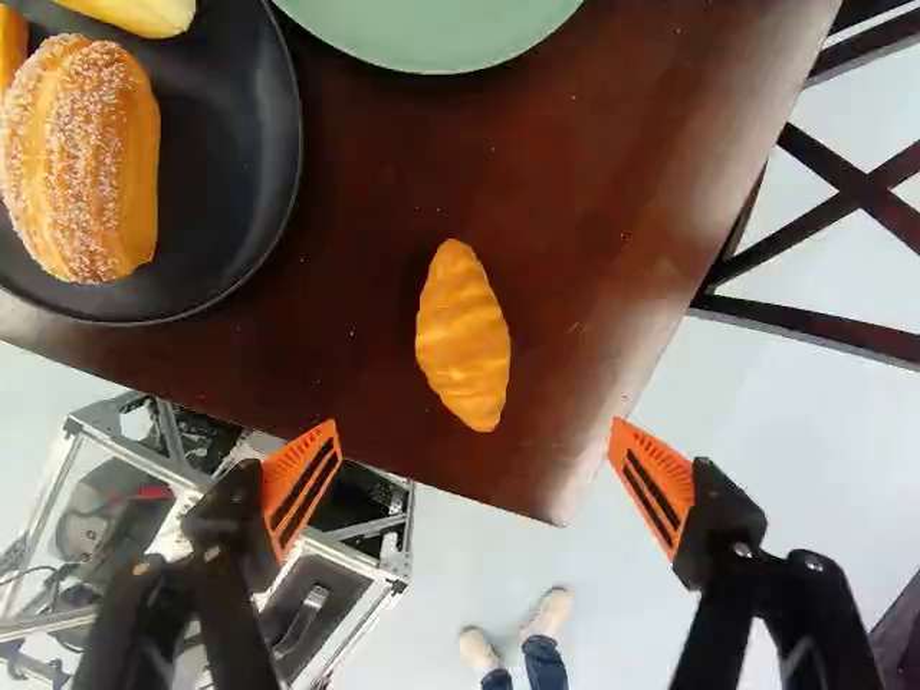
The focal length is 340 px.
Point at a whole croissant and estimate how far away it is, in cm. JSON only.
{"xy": [463, 337], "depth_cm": 22.7}
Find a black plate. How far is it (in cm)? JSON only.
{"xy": [216, 239], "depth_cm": 23.7}
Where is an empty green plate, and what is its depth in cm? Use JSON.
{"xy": [430, 33], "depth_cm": 20.7}
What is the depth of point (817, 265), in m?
1.041
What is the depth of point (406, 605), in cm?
124.8
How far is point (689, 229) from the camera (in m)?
0.265
